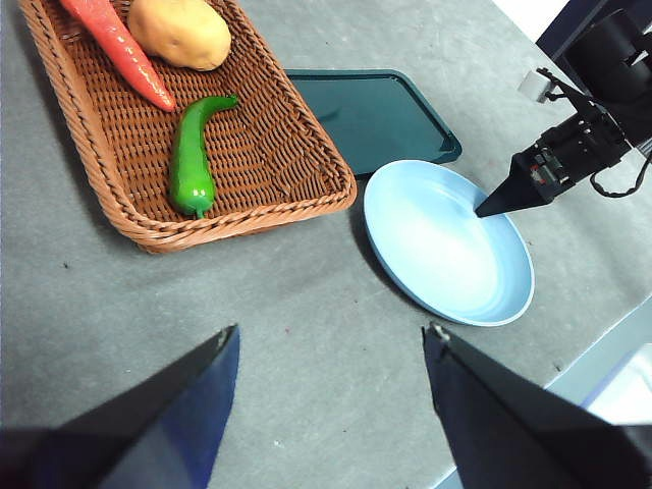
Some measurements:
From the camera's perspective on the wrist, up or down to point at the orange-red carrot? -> up
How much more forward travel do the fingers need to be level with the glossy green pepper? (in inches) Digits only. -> 9.5
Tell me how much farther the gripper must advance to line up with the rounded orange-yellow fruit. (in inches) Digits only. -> 13.1
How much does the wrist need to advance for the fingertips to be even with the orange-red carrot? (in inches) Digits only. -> 11.6
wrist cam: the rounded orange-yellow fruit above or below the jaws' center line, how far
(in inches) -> up: 4.1
